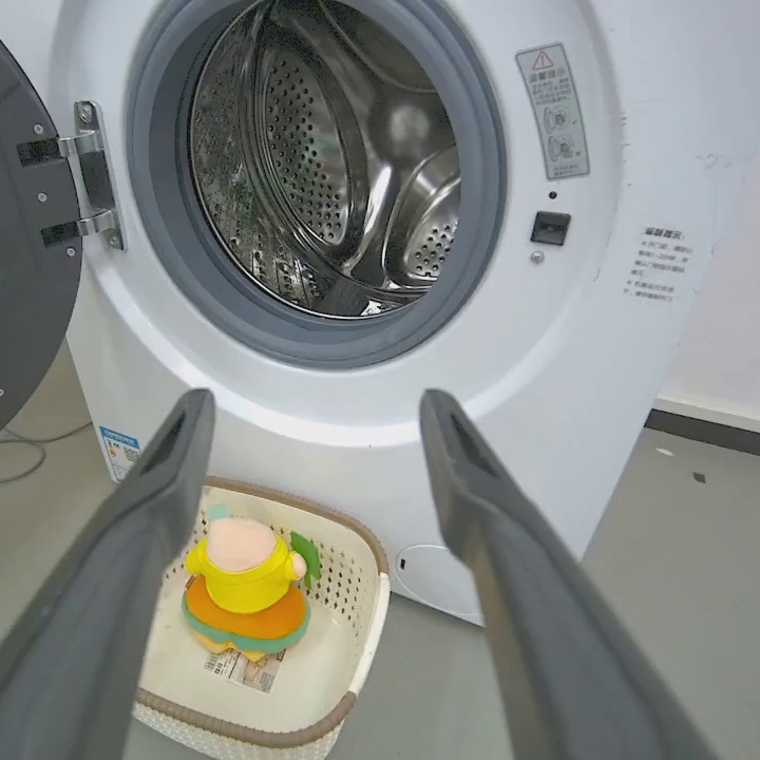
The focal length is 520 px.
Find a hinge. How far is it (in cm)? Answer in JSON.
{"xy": [81, 146], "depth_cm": 46.6}
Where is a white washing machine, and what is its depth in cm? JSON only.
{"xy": [373, 202], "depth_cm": 77.6}
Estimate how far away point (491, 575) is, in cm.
7.6
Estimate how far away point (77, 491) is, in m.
0.803
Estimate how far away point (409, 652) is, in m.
0.587
